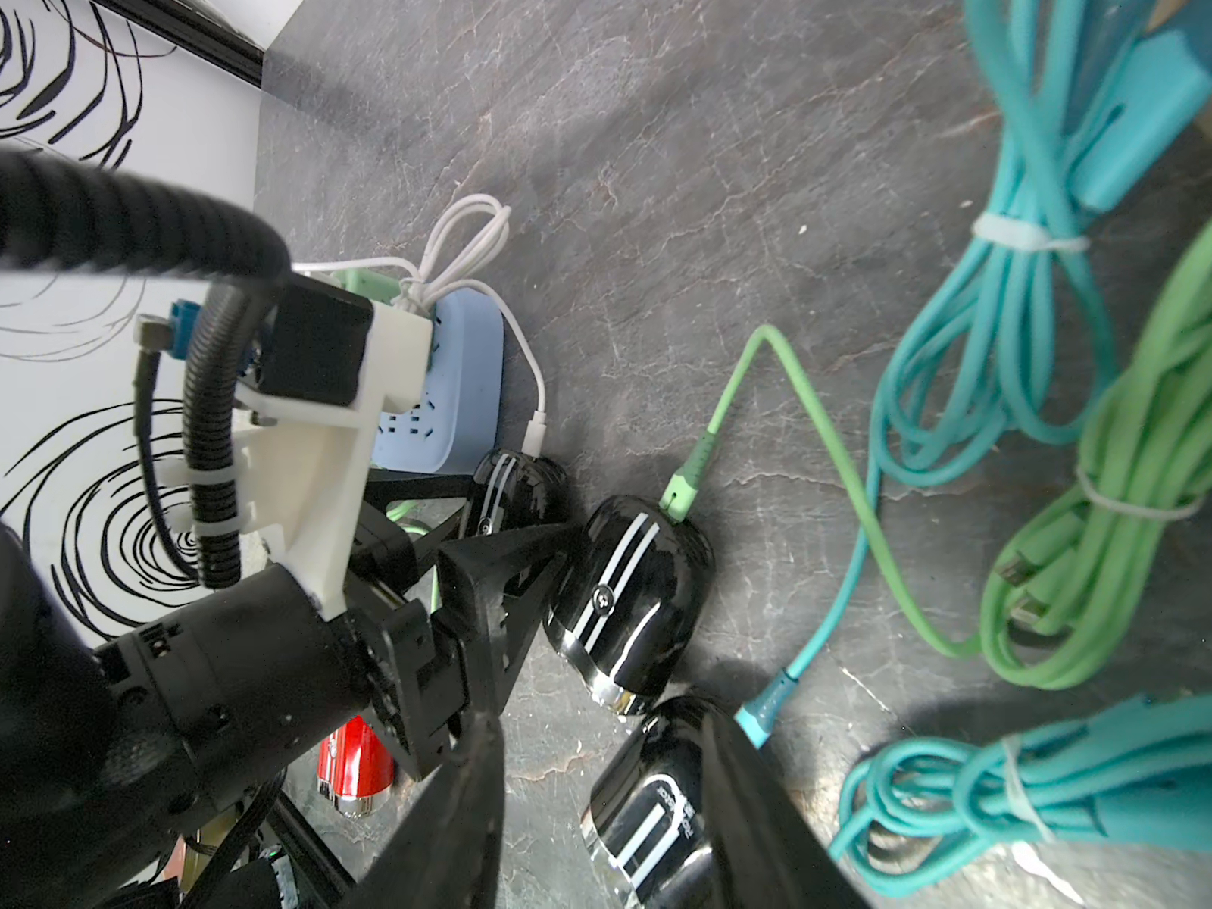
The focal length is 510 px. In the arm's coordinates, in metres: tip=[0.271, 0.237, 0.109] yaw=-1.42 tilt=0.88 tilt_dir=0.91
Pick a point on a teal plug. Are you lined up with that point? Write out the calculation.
Teal plug: pixel (759, 713)
Spot straight below the gripper: (795, 647)
Error right in the image ~ -0.008 m
Error up in the image ~ -0.018 m
Image right, in the arm's axes = (cos(yaw), sin(yaw)) = (cos(-1.42), sin(-1.42)) = (0.150, -0.989)
Image up, in the arm's axes = (-sin(yaw), cos(yaw)) = (0.989, 0.150)
Move = error right * image right + error up * image up = -0.008 * (0.150, -0.989) + (-0.018) * (0.989, 0.150) = (-0.019, 0.005) m
Goal = tip + move = (0.271, 0.237) + (-0.019, 0.005) = (0.252, 0.242) m
Distance to move = sqrt((-0.019)**2 + 0.005**2) = 0.01965 m
Lined up (within 0.02 m)? 0.01965 < 0.02, so yes
